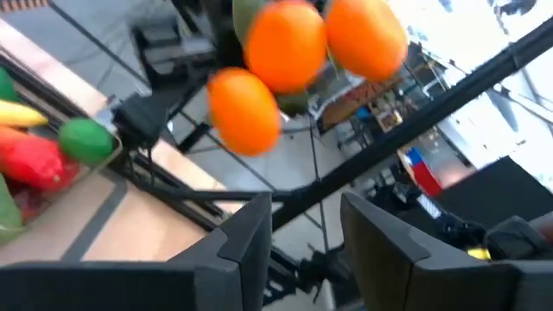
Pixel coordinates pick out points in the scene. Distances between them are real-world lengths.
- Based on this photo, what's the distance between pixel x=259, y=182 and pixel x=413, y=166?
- 2.60 m
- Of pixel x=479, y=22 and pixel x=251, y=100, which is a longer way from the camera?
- pixel x=479, y=22
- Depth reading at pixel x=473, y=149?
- 4.16 m
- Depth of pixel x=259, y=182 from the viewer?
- 2.80 m
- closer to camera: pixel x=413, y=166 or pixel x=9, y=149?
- pixel x=9, y=149
